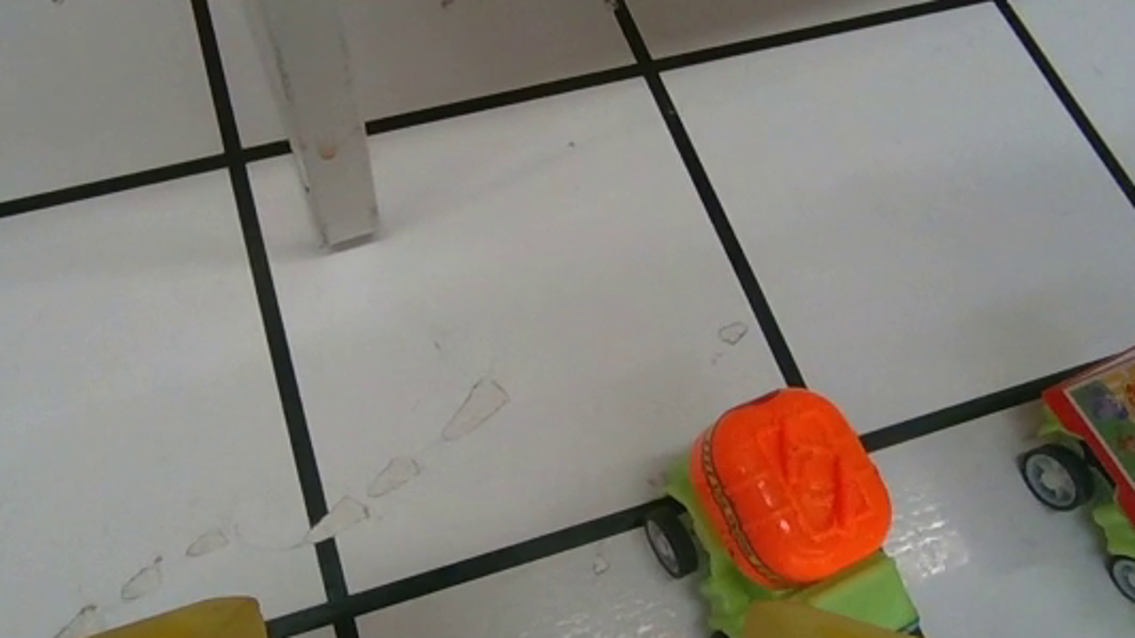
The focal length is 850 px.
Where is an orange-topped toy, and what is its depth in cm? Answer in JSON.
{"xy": [781, 493], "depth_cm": 12.9}
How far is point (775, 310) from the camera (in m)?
0.181
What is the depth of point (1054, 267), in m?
0.189
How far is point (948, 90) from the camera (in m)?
0.207
